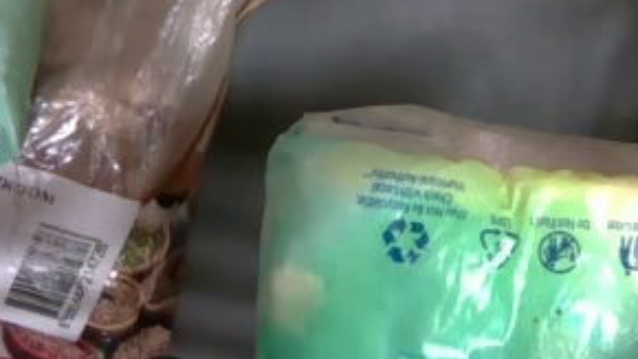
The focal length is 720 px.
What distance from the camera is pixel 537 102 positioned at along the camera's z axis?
180 millimetres

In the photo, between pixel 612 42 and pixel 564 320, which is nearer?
pixel 564 320

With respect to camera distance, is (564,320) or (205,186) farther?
(205,186)

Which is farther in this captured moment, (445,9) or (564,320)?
(445,9)

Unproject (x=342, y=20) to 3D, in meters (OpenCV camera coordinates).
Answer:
(0.006, -0.040, 0.181)

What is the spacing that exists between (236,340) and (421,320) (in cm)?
13.4

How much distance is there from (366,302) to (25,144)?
0.331 ft

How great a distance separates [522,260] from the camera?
70 mm

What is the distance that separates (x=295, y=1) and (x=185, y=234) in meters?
0.064

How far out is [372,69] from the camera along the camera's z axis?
0.183 metres

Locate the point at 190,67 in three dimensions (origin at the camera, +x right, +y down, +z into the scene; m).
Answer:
(-0.027, -0.024, 0.158)

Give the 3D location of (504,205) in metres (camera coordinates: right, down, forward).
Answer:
(0.019, 0.003, 0.070)

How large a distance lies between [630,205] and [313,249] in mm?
33

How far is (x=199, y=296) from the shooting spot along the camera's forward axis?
0.647ft

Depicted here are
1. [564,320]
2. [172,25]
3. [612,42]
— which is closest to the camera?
[564,320]

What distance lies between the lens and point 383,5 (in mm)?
180

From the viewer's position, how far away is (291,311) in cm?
7.8

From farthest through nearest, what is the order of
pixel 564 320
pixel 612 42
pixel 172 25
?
1. pixel 612 42
2. pixel 172 25
3. pixel 564 320

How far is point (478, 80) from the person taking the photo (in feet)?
0.594

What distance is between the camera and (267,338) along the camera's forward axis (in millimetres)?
82

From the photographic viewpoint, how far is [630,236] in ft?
0.229

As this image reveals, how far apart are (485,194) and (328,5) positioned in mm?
120

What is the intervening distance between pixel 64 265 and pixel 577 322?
0.402 feet
